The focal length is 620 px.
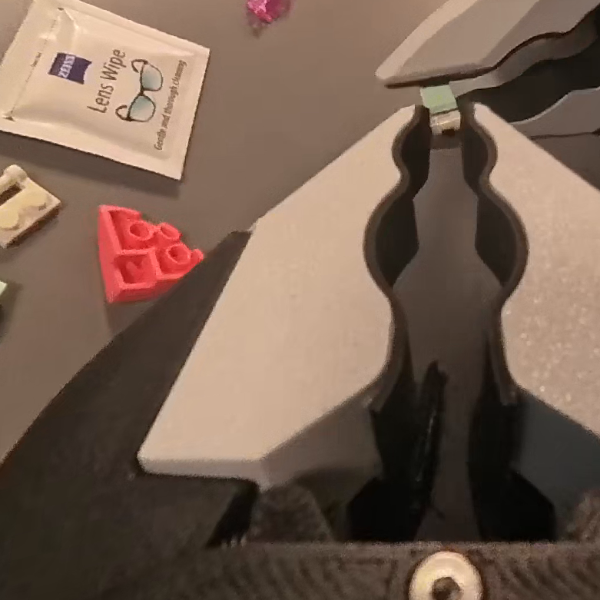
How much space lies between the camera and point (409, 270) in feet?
0.708

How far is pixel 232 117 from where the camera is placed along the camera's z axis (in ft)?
0.683

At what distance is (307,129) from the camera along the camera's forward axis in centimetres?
21.8

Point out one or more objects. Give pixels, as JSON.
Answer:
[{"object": "pale green plate", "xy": [438, 97]}]

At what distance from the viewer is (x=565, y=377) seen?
0.070 meters

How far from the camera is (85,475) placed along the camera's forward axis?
0.244 ft

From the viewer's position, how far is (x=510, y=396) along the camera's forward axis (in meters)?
0.071

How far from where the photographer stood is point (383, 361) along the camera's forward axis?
77mm

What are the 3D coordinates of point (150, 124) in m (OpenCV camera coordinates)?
(-0.042, -0.054, 0.193)

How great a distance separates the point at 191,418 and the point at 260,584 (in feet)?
0.074

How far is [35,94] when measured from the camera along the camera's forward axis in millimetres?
183

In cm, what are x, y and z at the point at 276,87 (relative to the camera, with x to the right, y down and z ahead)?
(-0.7, -7.7, 21.9)
